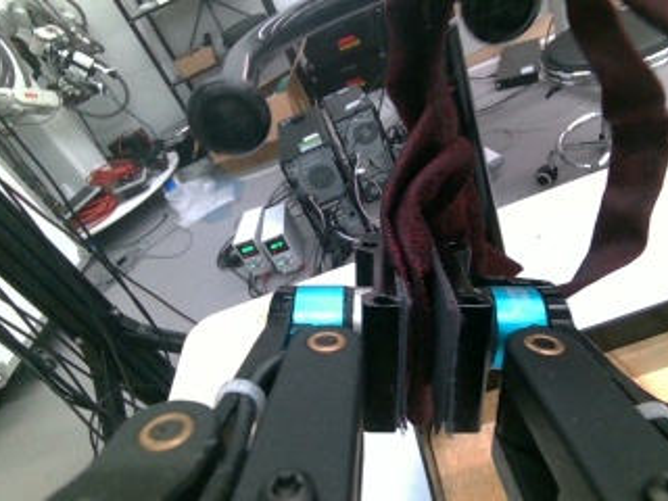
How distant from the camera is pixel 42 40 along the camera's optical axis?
2307 mm

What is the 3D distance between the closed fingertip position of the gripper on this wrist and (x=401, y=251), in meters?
0.019

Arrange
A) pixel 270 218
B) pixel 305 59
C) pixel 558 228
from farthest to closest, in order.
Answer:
pixel 305 59 > pixel 270 218 > pixel 558 228

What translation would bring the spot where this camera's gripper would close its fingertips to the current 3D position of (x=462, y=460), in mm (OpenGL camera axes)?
(39, -85, -82)

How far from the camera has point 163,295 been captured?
178.8 centimetres

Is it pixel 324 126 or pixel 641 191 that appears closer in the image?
pixel 641 191

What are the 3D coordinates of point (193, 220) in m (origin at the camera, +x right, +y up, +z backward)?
(-0.659, 0.144, -2.188)

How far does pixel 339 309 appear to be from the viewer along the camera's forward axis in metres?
0.085

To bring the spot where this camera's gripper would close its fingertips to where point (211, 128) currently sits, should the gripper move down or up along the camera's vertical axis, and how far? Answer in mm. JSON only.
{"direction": "up", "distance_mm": 28}

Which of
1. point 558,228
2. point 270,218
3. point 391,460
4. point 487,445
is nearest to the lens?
point 487,445

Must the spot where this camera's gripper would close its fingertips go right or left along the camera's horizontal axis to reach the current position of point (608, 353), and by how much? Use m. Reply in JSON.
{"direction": "right", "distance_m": 0.110}

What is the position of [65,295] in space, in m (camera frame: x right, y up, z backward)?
(-0.564, -0.095, -0.994)

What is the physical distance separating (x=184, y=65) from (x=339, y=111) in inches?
56.84

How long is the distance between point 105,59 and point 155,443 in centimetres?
319.7

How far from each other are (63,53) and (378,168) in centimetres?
177.4

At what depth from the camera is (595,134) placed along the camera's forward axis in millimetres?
1426

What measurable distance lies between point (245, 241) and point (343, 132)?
48.5 cm

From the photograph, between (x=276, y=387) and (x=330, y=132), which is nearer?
(x=276, y=387)

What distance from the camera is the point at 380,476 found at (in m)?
0.215

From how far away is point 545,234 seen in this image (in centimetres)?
31.5

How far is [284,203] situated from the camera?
162.3cm

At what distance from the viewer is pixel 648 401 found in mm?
59

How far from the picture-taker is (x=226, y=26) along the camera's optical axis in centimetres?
274.3

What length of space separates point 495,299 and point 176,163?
8.892 ft

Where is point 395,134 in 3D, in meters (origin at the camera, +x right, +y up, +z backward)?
(0.262, 0.488, -1.892)

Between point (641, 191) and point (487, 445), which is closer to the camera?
point (641, 191)

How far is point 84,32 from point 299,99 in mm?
1241
